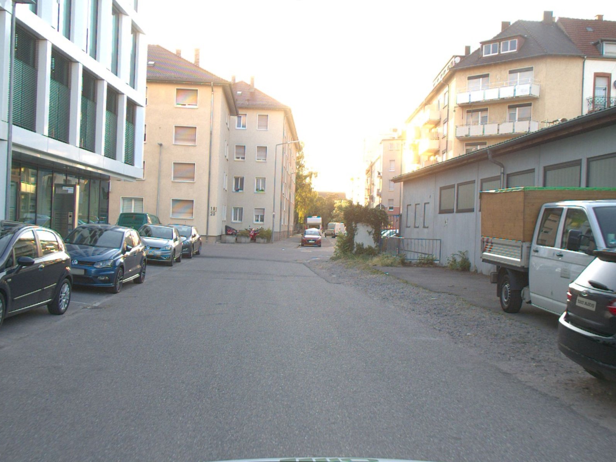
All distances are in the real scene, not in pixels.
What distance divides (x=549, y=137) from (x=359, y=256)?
14.9 metres

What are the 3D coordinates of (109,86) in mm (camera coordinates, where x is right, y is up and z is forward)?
(-8373, 5827, 26106)

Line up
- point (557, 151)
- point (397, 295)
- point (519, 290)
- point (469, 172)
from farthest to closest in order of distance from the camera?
point (469, 172) > point (557, 151) > point (397, 295) > point (519, 290)

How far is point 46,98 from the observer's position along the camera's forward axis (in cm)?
1976

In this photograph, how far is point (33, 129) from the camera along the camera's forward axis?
19604mm

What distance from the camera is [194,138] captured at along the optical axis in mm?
48833

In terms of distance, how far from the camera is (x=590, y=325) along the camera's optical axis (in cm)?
595

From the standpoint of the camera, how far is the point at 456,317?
1091 cm

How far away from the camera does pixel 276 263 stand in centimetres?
2863

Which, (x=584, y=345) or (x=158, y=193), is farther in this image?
(x=158, y=193)

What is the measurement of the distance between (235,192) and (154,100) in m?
18.5

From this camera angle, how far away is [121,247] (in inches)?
575

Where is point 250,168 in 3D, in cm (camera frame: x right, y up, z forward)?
(-601, 631, 6536)

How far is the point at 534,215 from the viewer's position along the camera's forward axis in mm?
10070

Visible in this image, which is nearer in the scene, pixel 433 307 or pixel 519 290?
pixel 519 290

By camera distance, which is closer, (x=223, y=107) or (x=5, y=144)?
(x=5, y=144)

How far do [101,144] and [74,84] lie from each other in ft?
10.4

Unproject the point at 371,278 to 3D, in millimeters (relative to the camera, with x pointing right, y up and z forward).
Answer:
(1984, -1433, 19489)

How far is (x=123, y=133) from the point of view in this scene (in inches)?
1090

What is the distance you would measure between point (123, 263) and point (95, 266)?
79 cm

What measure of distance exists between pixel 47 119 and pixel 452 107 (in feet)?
142

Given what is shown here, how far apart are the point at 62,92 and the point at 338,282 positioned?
458 inches

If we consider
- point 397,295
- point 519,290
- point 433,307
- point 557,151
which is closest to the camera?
point 519,290
